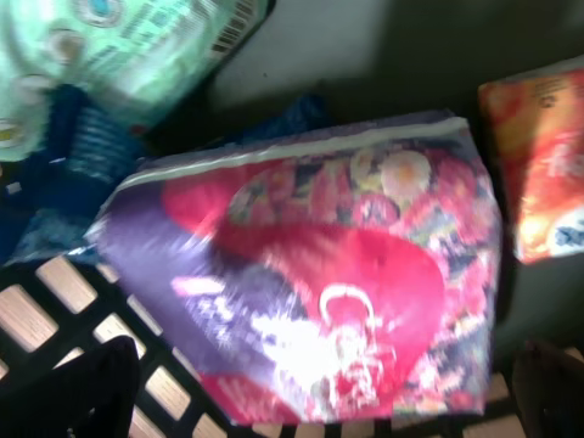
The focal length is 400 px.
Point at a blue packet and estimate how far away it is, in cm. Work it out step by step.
Pixel: (86, 156)
Edge pixels: (29, 261), (109, 116)
Size in the image = sqrt((109 - 29)^2 + (261 - 116)^2) = 166 px
Real size: about 5.7 cm
Depth = focal length * real size / size in the image = 400 * 5.7 / 166 = 13.7 cm
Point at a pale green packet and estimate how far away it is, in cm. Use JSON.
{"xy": [135, 49], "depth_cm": 12.8}
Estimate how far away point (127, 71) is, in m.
0.14
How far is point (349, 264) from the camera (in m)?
0.12
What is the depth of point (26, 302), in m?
0.16
